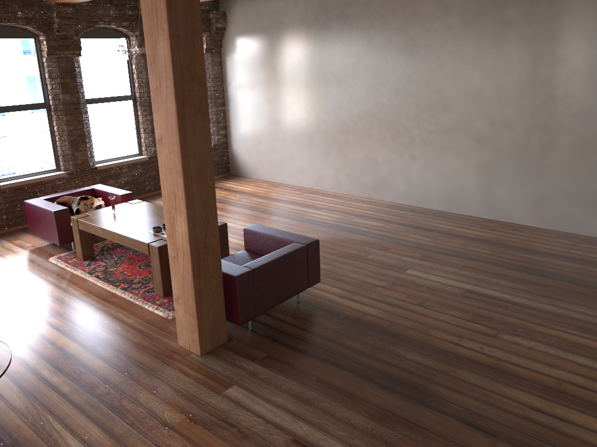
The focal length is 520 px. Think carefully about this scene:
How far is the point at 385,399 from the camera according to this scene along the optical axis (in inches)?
139

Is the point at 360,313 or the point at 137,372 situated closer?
the point at 137,372

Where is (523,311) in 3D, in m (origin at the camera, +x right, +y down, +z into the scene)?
(2.02, 1.00, 4.62)

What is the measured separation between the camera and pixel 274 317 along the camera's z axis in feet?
15.4

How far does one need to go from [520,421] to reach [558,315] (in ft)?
5.20

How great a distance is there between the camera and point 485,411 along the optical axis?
3.37m

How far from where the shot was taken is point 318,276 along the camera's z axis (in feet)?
16.3

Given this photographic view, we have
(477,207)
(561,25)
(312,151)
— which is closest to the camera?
(561,25)

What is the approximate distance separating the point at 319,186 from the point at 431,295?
4.32 metres

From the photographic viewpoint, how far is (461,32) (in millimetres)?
6843

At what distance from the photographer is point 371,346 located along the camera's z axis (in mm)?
4161

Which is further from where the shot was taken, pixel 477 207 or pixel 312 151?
pixel 312 151

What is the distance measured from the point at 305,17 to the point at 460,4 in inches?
104

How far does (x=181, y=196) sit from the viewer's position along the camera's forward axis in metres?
3.78

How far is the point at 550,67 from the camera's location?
20.5 feet

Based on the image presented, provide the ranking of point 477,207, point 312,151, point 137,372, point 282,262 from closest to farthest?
1. point 137,372
2. point 282,262
3. point 477,207
4. point 312,151

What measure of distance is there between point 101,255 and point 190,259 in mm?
2907

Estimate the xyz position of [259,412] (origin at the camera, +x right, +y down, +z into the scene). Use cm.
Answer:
(-26, 142, 344)

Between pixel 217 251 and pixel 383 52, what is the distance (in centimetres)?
481

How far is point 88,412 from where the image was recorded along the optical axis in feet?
11.5

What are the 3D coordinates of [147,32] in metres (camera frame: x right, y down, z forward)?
(-1.05, -1.17, 3.60)

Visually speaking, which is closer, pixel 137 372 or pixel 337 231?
pixel 137 372

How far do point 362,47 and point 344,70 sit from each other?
0.48 m
